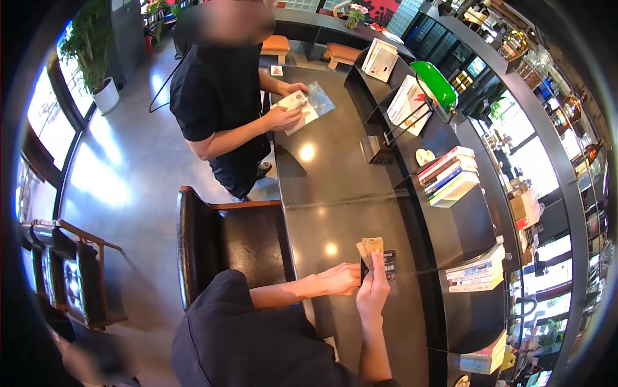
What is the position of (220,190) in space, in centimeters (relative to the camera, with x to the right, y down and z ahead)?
(-87.4, -3.9, 160.6)

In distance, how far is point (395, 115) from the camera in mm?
874

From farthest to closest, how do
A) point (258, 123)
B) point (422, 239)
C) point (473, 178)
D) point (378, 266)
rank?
point (422, 239) > point (473, 178) > point (258, 123) > point (378, 266)

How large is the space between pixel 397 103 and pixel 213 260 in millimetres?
1076

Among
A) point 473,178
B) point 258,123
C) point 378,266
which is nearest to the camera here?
point 378,266

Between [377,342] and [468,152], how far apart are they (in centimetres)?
75.0

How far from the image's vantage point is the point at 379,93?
1.030m

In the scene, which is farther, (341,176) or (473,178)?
(341,176)

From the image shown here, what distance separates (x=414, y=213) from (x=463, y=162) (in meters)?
0.379

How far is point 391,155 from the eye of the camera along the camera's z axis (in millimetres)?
960

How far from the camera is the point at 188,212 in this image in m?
0.593

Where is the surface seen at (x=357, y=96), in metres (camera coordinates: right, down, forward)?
(0.248, -0.636, 1.151)

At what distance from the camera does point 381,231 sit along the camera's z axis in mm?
955

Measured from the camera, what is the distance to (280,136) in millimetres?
851

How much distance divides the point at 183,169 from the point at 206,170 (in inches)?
9.65

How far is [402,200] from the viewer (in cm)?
92.2

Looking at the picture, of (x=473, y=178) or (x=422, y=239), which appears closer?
(x=473, y=178)

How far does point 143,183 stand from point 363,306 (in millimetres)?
1936

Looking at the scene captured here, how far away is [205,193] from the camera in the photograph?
1.465 meters

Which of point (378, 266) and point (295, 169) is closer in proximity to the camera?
point (378, 266)

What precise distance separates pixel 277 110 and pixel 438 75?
57.6 centimetres

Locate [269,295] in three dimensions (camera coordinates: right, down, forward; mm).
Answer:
(-112, 229, 403)

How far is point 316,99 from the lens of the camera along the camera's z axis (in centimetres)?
68.8
